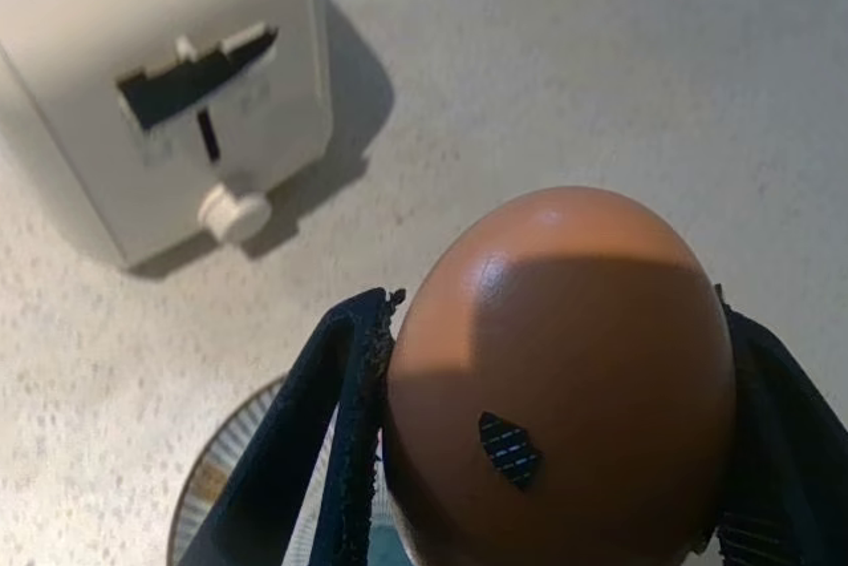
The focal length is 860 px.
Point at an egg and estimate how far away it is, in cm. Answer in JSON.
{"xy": [558, 385], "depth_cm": 9.2}
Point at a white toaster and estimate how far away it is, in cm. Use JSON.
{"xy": [116, 4], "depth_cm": 26.1}
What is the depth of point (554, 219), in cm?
10.1
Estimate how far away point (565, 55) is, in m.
0.465
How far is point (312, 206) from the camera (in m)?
0.423
